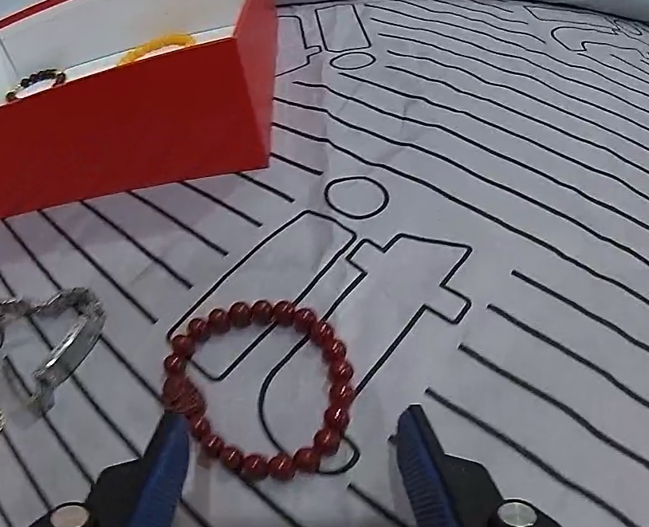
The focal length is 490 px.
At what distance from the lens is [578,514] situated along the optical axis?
0.374 feet

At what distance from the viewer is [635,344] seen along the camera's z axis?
143 millimetres

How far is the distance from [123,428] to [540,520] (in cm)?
13.1

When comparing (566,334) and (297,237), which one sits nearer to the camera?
(566,334)

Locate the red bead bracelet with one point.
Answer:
(261, 390)

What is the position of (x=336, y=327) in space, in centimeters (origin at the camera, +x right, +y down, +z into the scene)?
(0.4, 2.1, 16.4)

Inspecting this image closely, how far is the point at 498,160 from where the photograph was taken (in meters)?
0.206

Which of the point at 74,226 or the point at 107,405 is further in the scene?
the point at 74,226

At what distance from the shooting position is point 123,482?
0.272 feet

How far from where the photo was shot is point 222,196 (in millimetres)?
210

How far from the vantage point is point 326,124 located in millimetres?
234

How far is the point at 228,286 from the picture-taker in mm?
179

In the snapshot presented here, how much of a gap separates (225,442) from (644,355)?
0.141 m

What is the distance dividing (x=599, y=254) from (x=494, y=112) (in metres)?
0.095

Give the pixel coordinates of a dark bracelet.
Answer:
(36,79)

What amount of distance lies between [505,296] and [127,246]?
0.498 ft

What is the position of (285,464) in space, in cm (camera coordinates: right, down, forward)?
(-1.1, 5.7, 13.3)

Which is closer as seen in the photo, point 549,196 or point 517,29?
point 549,196

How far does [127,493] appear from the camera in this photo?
7.9 cm
